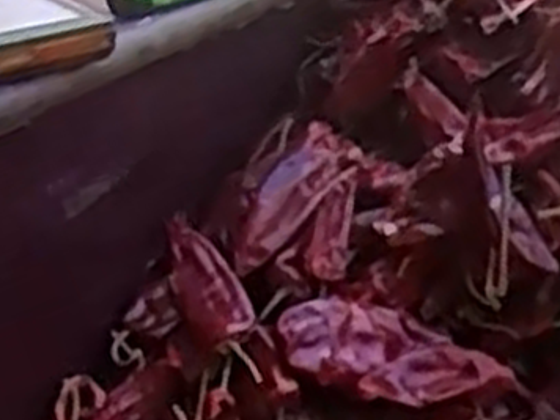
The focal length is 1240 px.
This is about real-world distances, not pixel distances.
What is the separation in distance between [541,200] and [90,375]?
0.26 m

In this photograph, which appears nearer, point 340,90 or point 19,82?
point 19,82

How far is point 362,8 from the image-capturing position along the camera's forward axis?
30.91 inches

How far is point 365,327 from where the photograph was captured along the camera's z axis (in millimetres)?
660

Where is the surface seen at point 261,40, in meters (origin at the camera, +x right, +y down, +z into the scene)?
(-0.010, -0.096, 0.693)

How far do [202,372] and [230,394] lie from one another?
22 millimetres

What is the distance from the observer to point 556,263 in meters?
0.67

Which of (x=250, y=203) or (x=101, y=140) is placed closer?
(x=101, y=140)

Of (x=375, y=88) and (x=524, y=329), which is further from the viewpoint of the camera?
(x=375, y=88)

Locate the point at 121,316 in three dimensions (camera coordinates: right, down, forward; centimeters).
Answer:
(-8.6, 5.8, 67.9)

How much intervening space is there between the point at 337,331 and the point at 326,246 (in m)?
0.05

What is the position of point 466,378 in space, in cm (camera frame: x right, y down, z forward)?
(9.6, 8.6, 65.4)

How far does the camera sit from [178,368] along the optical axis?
0.65 meters

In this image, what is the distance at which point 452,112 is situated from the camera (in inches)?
28.47

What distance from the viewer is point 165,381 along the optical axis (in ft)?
2.13

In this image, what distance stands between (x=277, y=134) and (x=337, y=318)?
0.457ft

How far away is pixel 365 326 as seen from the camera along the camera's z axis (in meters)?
0.66

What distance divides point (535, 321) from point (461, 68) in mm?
152

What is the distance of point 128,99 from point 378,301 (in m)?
0.19

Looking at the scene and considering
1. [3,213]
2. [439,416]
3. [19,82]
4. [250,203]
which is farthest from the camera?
[250,203]

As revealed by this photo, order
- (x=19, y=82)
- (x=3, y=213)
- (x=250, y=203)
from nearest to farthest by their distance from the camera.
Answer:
(x=19, y=82) < (x=3, y=213) < (x=250, y=203)

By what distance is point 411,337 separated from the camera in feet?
2.18

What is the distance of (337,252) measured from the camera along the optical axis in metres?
0.68
